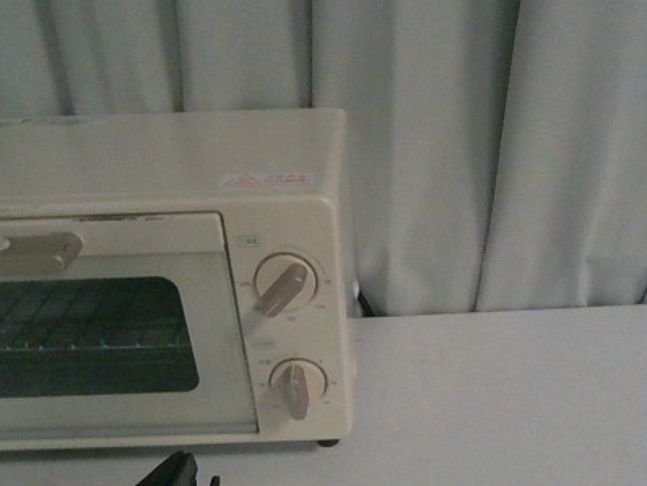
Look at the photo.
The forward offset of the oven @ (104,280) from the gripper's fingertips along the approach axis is 26.7 cm.
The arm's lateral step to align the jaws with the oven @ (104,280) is 17.3 cm left.
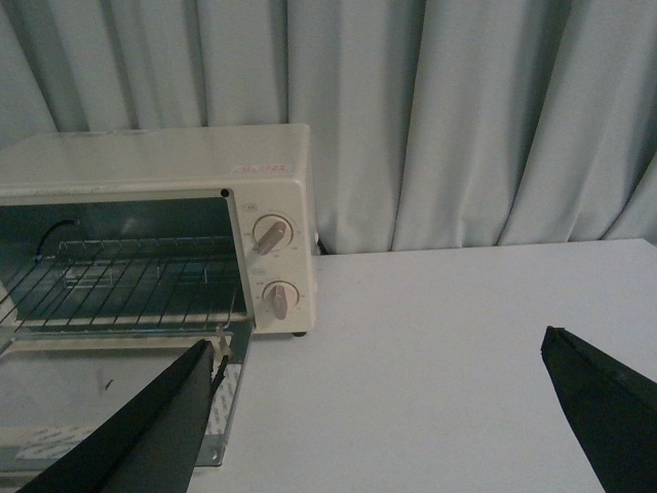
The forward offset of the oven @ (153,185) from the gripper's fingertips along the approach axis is 26.6 cm.
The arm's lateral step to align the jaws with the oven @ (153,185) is 16.5 cm left.
